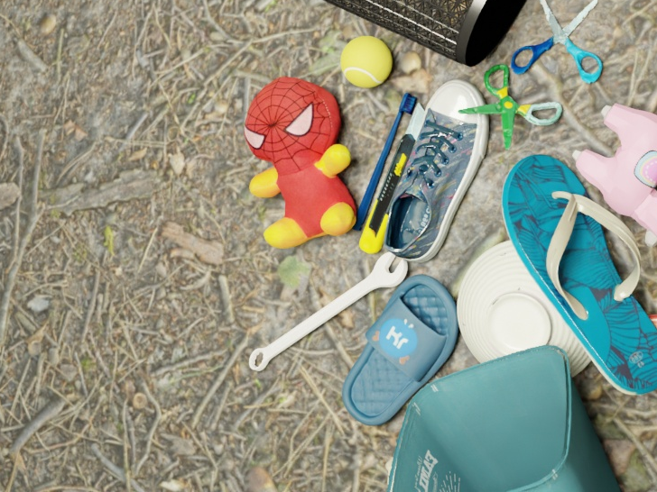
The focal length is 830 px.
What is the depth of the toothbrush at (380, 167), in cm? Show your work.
Opposite edges: (412, 94), (357, 230)
Physical span parallel to the image plane ≈ 18.9 cm
Span in pixels = √((412 - 357)² + (230 - 94)²) = 147 px
Depth = focal length · physical span / span in pixels = 830 · 18.9 / 147 = 106.7 cm
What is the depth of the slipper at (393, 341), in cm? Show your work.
Opposite edges: (445, 287), (355, 419)
Physical span parallel to the image plane ≈ 19.8 cm
Span in pixels = √((445 - 355)² + (419 - 287)²) = 160 px
Depth = focal length · physical span / span in pixels = 830 · 19.8 / 160 = 102.7 cm
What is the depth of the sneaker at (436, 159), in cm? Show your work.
Opposite edges: (472, 85), (407, 260)
Physical span parallel to the image plane ≈ 22.6 cm
Span in pixels = √((472 - 407)² + (260 - 85)²) = 187 px
Depth = focal length · physical span / span in pixels = 830 · 22.6 / 187 = 100.3 cm
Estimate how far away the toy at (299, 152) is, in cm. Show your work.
Opposite edges: (282, 76), (300, 245)
Physical span parallel to the image plane ≈ 21.8 cm
Span in pixels = √((300 - 282)² + (245 - 76)²) = 170 px
Depth = focal length · physical span / span in pixels = 830 · 21.8 / 170 = 106.4 cm
